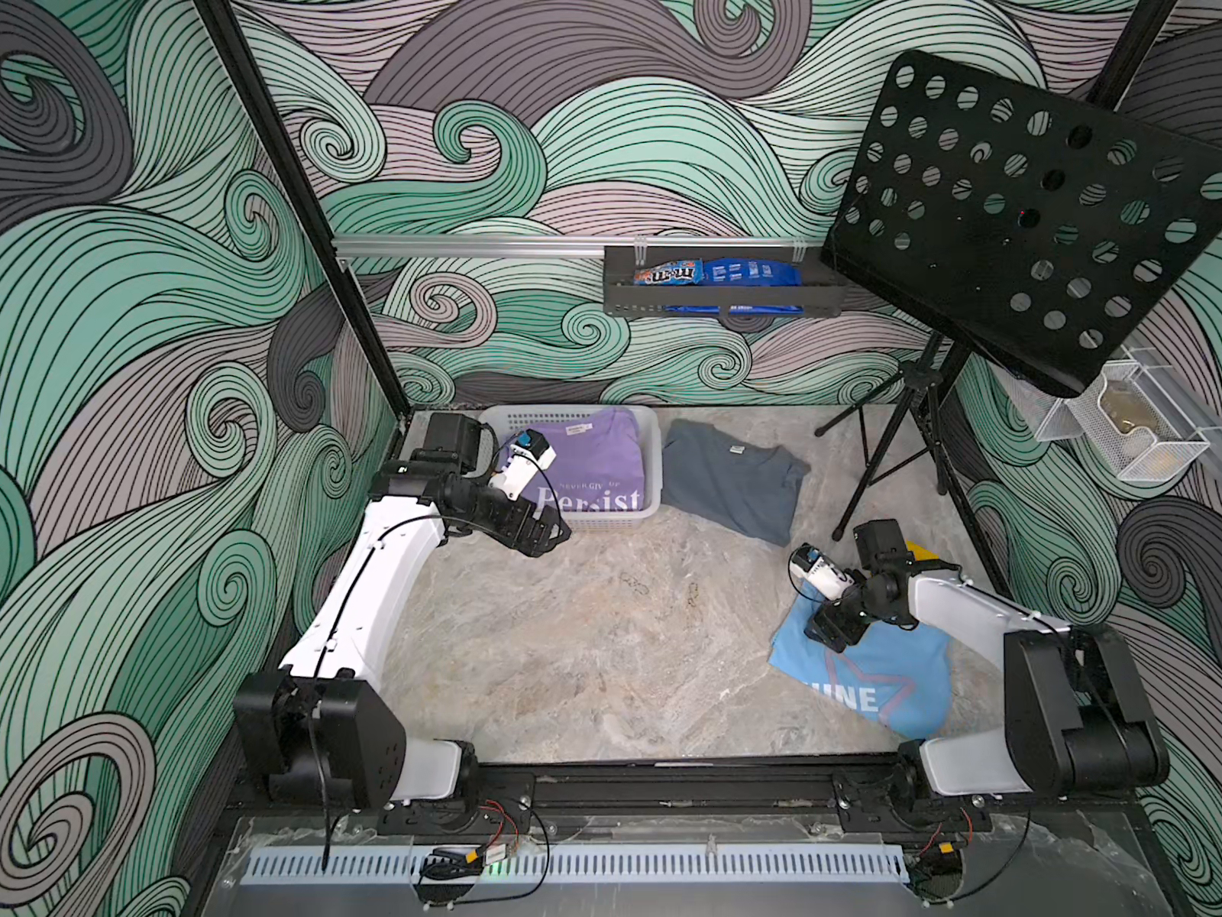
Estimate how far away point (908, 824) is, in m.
0.718
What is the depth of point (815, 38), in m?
0.762
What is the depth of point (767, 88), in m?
0.808
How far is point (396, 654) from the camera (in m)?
0.882
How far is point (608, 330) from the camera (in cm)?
113.6
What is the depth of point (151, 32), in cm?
64.2
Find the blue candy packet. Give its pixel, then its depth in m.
(738, 272), 0.937 m
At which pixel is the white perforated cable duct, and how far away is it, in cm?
(258, 866), 70.2 cm
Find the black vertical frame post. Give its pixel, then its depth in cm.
(253, 74), 76.7 cm
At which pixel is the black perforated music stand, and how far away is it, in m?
(1000, 214), 0.664 m
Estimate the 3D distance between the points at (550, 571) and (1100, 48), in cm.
113.4
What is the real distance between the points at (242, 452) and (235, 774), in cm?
44.4
